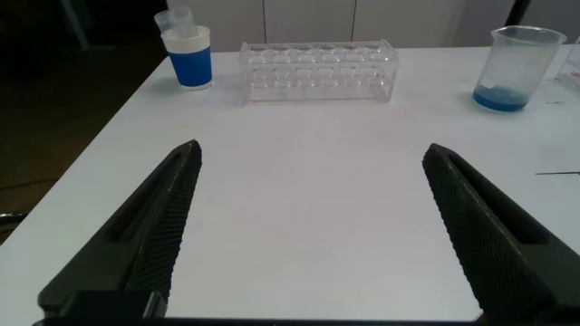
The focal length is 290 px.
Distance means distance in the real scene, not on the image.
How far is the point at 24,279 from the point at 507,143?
0.54 meters

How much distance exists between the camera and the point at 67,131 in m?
1.81

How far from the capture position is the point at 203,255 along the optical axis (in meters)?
0.26

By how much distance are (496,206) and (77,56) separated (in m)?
3.55

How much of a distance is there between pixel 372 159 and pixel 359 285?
0.17 metres

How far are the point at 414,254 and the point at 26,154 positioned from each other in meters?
2.10

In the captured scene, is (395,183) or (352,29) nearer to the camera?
(395,183)

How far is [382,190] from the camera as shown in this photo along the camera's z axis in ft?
1.04

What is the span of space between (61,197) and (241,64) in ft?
0.93

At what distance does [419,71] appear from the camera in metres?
0.55

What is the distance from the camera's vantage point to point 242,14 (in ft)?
3.99

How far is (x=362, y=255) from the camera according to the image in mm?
256

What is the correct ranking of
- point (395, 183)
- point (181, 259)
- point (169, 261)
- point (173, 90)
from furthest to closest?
point (173, 90) > point (395, 183) > point (181, 259) > point (169, 261)

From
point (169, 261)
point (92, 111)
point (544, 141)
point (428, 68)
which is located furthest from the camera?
point (92, 111)

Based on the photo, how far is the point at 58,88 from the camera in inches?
89.92

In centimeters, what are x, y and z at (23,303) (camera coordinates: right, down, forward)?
(-20.6, 11.1, 22.9)

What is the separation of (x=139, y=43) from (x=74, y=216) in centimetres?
324.9

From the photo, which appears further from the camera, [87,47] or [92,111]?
[87,47]

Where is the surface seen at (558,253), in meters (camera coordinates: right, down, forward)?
(0.066, 0.022, 0.070)

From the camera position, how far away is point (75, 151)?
5.409ft

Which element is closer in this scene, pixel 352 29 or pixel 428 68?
pixel 428 68

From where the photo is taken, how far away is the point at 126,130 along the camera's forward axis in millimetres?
418

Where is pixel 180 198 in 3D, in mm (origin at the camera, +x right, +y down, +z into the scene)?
(-35, 12, 97)
